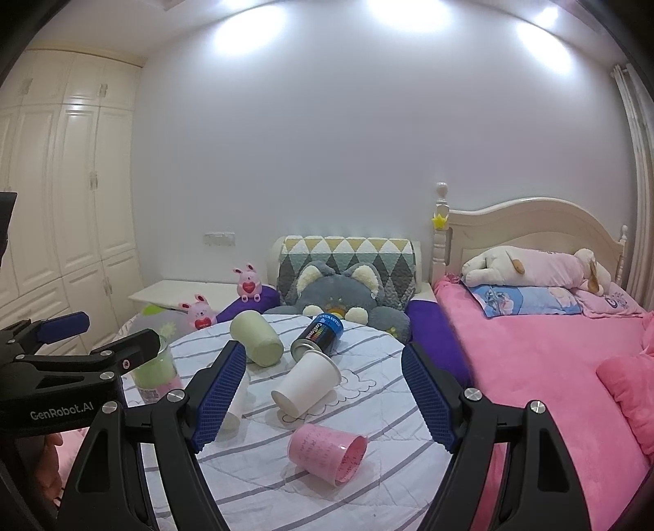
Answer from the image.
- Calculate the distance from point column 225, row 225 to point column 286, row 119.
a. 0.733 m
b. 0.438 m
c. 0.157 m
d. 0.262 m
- a.
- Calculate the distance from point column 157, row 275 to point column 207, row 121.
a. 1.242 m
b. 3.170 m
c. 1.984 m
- a.
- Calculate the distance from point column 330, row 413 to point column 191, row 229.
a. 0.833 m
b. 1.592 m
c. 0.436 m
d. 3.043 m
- b.
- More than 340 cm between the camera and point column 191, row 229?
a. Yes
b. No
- b.
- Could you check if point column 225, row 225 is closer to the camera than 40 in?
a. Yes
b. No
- b.
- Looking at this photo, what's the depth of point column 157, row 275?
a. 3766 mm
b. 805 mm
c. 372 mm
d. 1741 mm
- d.
